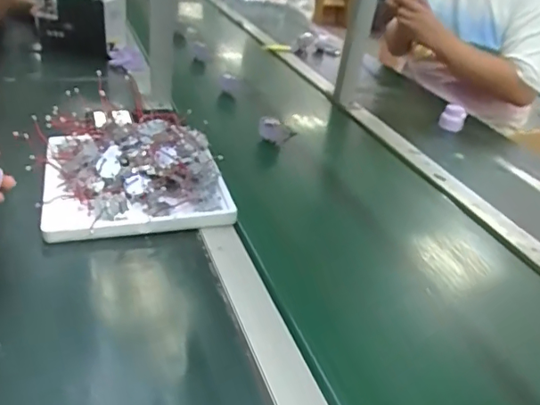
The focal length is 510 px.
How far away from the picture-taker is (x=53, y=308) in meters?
0.555

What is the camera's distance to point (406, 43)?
1.463 meters

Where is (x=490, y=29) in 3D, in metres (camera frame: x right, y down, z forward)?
(0.544, -0.425, 1.268)

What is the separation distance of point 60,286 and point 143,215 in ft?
0.477

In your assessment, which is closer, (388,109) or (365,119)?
(365,119)

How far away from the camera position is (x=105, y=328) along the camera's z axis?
537 millimetres

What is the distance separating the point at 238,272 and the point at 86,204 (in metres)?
0.221

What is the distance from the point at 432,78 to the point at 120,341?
1.183 meters

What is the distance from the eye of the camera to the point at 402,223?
137.8cm

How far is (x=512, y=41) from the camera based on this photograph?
122.9cm

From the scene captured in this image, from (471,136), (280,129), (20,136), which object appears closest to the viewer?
(20,136)

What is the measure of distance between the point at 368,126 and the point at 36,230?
0.837 m

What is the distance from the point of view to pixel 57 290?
579mm

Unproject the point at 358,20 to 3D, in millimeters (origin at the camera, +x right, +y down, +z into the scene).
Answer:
(193, -396, 1118)

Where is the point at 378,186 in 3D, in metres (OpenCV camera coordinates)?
(0.288, -0.042, 1.369)

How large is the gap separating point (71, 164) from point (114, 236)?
0.149 meters

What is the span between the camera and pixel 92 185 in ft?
2.286

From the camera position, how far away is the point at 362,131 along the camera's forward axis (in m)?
1.262

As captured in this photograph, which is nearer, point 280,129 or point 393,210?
point 280,129

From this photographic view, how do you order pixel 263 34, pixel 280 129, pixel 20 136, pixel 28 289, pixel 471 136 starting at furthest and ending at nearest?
pixel 263 34, pixel 471 136, pixel 280 129, pixel 20 136, pixel 28 289

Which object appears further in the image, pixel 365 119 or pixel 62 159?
pixel 365 119

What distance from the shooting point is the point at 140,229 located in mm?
669

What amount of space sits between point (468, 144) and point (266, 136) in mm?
493
